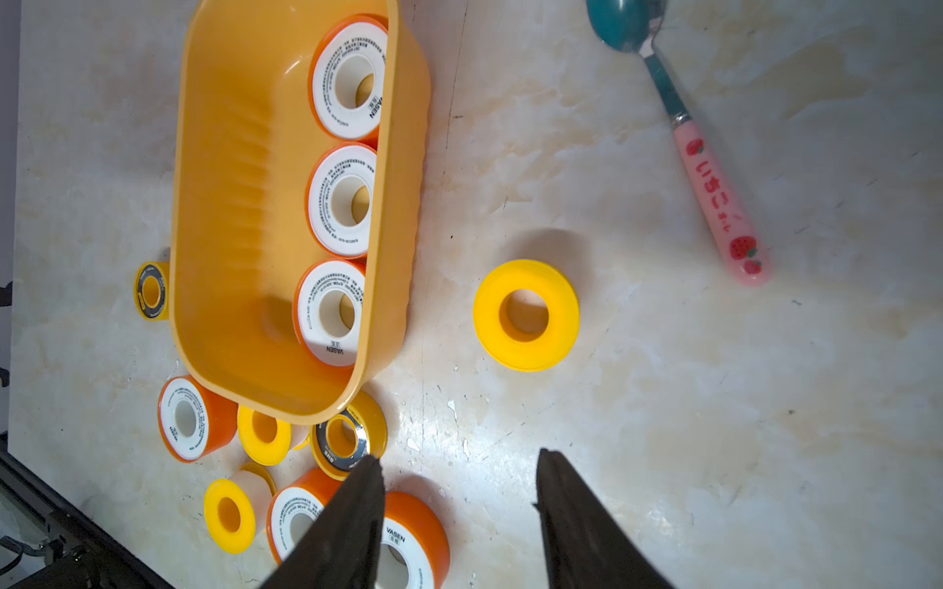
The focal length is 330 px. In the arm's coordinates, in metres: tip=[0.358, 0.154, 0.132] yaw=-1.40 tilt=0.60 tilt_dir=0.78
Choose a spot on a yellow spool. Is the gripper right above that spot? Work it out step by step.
Yellow spool: at (528, 352)
Where the gripper would land: (532, 375)
Gap right in the image ~ 0.002 m
Gap up in the image ~ 0.018 m
Image right, in the arm's axes = (cos(yaw), sin(yaw)) = (cos(-1.40), sin(-1.40)) = (0.170, -0.985)
Image up, in the arm's axes = (-sin(yaw), cos(yaw)) = (0.985, 0.170)
Move = gap right * image right + gap up * image up = 0.002 * (0.170, -0.985) + 0.018 * (0.985, 0.170) = (0.018, 0.001) m
Target = tip + move = (0.358, 0.154) + (0.018, 0.001) = (0.376, 0.155) m
Length of the move = sqrt(0.018**2 + 0.001**2) = 0.018 m
Lined up (within 0.02 m)? 0.018 < 0.02, so yes
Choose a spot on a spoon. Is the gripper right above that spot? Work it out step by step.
Spoon: at (626, 21)
Where the gripper would land: (532, 375)
Gap right in the image ~ 0.051 m
Gap up in the image ~ 0.181 m
Image right, in the arm's axes = (cos(yaw), sin(yaw)) = (cos(-1.40), sin(-1.40)) = (0.170, -0.985)
Image up, in the arm's axes = (-sin(yaw), cos(yaw)) = (0.985, 0.170)
Move = gap right * image right + gap up * image up = 0.051 * (0.170, -0.985) + 0.181 * (0.985, 0.170) = (0.187, -0.019) m
Target = tip + move = (0.358, 0.154) + (0.187, -0.019) = (0.545, 0.135) m
Length of the move = sqrt(0.187**2 + (-0.019)**2) = 0.188 m
Lined up (within 0.02 m)? 0.188 >= 0.02, so no
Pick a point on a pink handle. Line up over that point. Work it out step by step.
Pink handle: at (744, 256)
Where the gripper would land: (532, 375)
Gap right in the image ~ 0.103 m
Gap up in the image ~ 0.066 m
Image right, in the arm's axes = (cos(yaw), sin(yaw)) = (cos(-1.40), sin(-1.40)) = (0.170, -0.985)
Image up, in the arm's axes = (-sin(yaw), cos(yaw)) = (0.985, 0.170)
Move = gap right * image right + gap up * image up = 0.103 * (0.170, -0.985) + 0.066 * (0.985, 0.170) = (0.083, -0.090) m
Target = tip + move = (0.358, 0.154) + (0.083, -0.090) = (0.441, 0.064) m
Length of the move = sqrt(0.083**2 + (-0.090)**2) = 0.122 m
Already lined up (within 0.02 m)? 0.122 >= 0.02, so no
